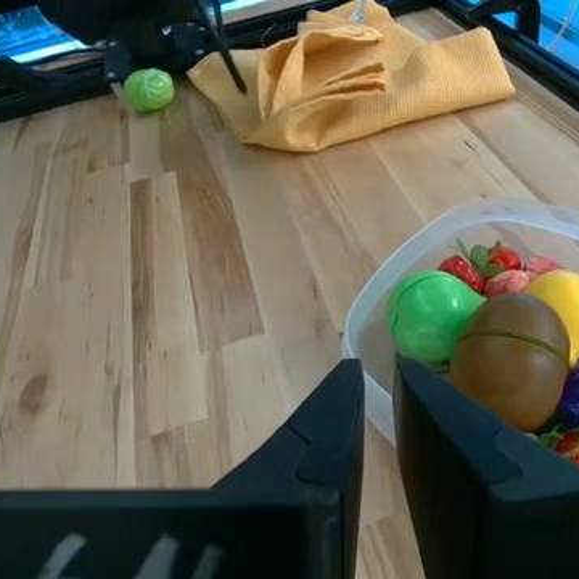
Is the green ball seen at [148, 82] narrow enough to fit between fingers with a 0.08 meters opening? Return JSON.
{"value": true}
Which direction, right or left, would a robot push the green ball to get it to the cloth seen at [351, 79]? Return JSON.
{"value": "right"}
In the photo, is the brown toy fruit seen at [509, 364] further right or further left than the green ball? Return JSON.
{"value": "right"}
